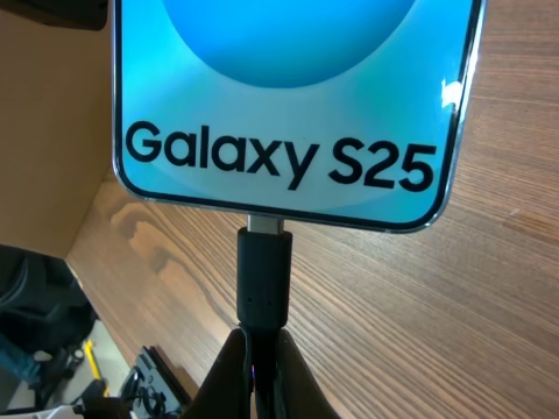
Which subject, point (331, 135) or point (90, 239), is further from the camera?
point (90, 239)

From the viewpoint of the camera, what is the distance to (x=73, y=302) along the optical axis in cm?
182.6

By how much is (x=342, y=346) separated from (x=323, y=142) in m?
0.346

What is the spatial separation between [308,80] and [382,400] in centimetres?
34.8

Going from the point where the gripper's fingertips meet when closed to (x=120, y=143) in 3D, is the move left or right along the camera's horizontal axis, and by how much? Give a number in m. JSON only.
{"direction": "left", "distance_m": 0.030}

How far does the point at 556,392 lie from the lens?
0.279m

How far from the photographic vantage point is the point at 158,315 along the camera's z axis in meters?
0.574

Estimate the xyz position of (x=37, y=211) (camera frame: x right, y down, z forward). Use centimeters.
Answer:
(-50.6, 0.4, 76.4)

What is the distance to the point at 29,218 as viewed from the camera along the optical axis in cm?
75.9

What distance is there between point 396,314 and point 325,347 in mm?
83

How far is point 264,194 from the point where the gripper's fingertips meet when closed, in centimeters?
4.1

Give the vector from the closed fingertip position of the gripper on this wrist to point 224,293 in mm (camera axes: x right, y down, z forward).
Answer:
(-69, 78, 407)

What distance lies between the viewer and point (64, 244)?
2.716 feet

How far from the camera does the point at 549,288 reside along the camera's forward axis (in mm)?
299

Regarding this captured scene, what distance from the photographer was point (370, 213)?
0.076 meters

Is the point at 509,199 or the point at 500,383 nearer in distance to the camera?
the point at 500,383

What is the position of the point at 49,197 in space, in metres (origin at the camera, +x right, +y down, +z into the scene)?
(-0.483, -0.026, 0.767)

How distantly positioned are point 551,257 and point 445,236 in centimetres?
8.0

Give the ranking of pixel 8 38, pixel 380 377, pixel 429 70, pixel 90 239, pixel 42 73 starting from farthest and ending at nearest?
pixel 90 239 → pixel 42 73 → pixel 8 38 → pixel 380 377 → pixel 429 70

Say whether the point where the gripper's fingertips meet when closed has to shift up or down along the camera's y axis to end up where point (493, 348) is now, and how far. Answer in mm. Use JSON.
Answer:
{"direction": "down", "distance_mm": 77}

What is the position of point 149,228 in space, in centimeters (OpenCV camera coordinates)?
(-22.9, 3.4, 65.5)

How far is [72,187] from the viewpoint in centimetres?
78.9

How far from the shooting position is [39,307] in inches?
67.06

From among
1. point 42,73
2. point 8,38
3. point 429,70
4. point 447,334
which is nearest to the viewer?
point 429,70

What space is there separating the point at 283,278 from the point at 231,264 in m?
0.431
